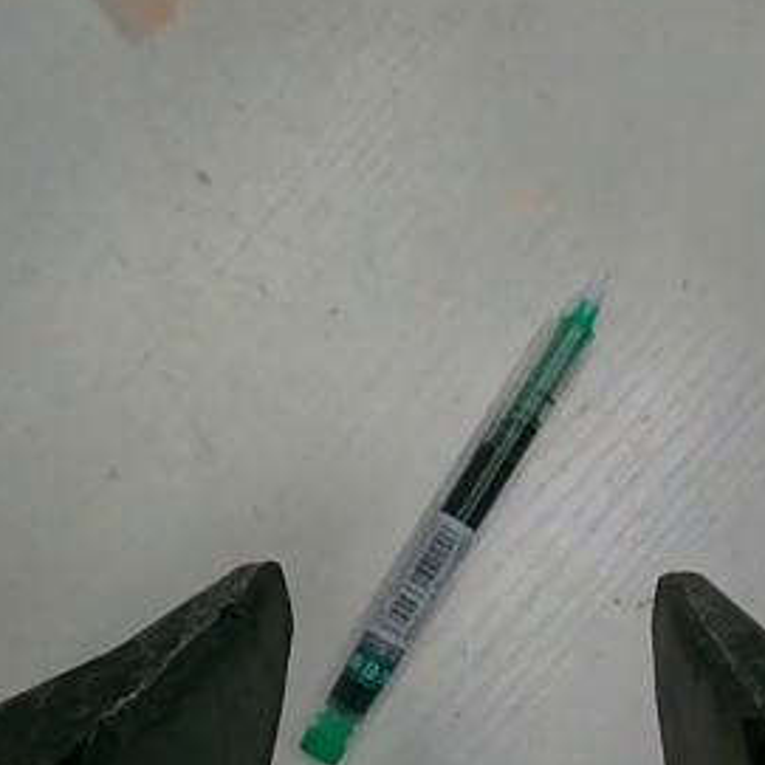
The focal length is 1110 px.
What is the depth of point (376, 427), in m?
0.243
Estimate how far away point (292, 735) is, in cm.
23.8
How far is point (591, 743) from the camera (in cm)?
25.6
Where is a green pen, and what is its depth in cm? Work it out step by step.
Position in the image: (424, 571)
Edge pixels: (314, 755), (596, 285)
Span in the image = sqrt((596 - 314)^2 + (755 - 285)^2) = 548 px
True span ≈ 12.2 cm
Distance = focal length * true span / span in the image = 1110 * 12.2 / 548 = 24.7 cm
